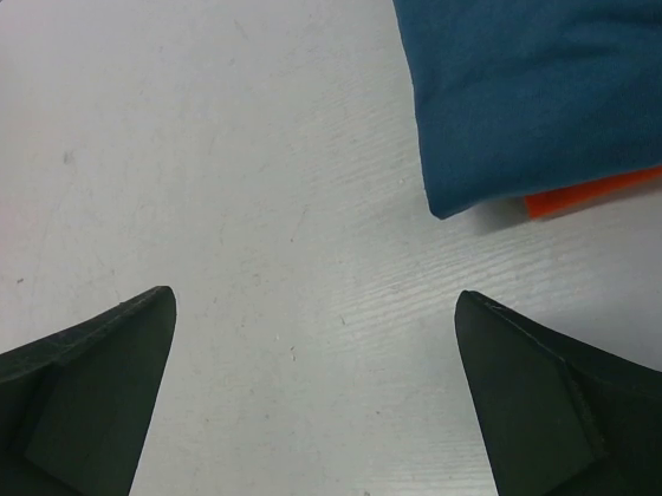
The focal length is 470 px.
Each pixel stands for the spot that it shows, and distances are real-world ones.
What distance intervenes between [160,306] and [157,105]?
276 mm

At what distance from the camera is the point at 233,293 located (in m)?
0.298

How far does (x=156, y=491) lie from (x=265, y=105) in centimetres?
26.9

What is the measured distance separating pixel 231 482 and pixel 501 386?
0.224 m

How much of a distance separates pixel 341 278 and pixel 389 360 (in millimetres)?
52

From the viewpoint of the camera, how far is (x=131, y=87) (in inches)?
15.09

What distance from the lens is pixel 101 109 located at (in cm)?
40.4

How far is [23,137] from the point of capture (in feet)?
1.553

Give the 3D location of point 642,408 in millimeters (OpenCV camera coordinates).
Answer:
(43, 22, 65)

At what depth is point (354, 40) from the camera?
27.2 cm

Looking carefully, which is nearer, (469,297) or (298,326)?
(469,297)

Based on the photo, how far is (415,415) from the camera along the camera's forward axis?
22.7 centimetres

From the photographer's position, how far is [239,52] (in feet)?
1.055

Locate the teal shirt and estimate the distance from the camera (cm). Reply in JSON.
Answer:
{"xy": [551, 66], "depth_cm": 16.0}

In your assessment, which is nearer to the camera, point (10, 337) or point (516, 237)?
point (516, 237)

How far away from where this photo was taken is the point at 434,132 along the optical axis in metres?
0.189

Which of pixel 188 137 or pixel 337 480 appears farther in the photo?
pixel 188 137

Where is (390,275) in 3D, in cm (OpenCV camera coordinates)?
(3.1, 1.4, 24.3)
